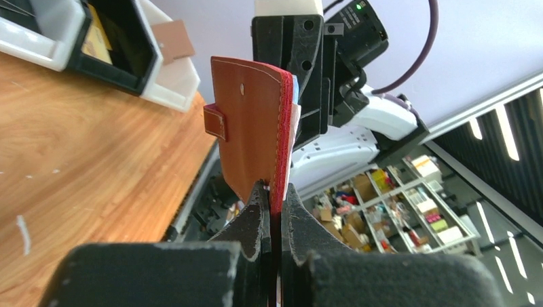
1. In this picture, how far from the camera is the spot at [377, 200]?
Its depth is about 482.7 cm.
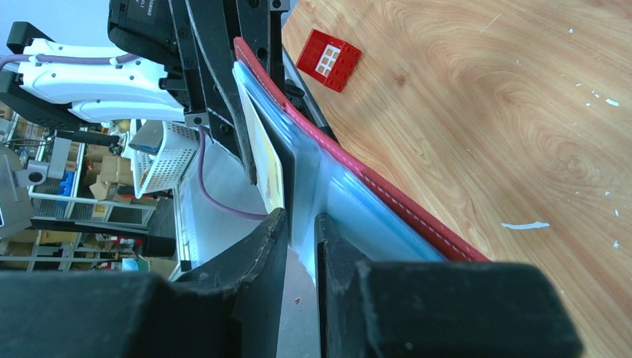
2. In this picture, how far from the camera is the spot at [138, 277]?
Its depth is about 3.5 cm.
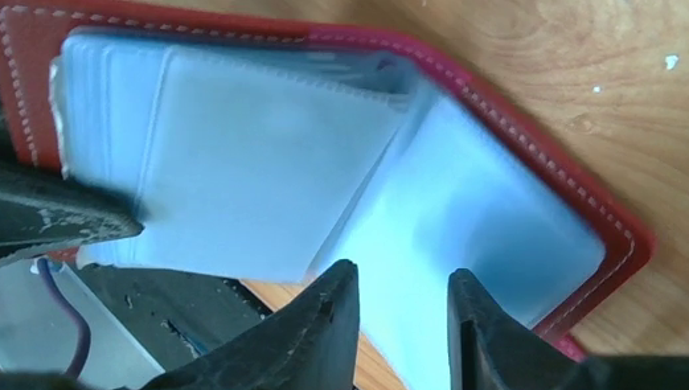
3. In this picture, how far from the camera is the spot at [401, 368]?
Its depth is about 18.3 cm.
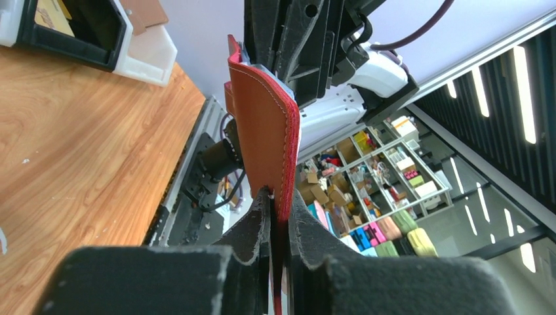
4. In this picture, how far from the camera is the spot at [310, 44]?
Its depth is about 20.4 cm.
